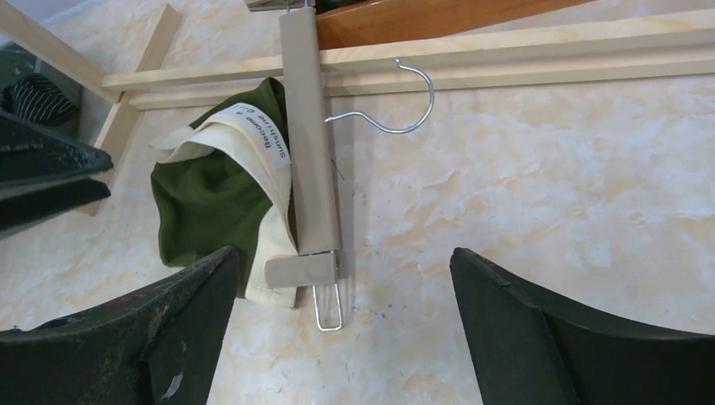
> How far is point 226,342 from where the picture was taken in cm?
27.5
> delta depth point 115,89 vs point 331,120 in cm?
8.3
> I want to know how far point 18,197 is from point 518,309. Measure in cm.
32.1
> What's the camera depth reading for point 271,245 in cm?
26.2
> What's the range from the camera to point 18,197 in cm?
25.1
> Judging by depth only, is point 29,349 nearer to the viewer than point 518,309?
yes
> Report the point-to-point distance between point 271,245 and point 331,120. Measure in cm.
11.5
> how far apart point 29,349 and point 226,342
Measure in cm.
24.4
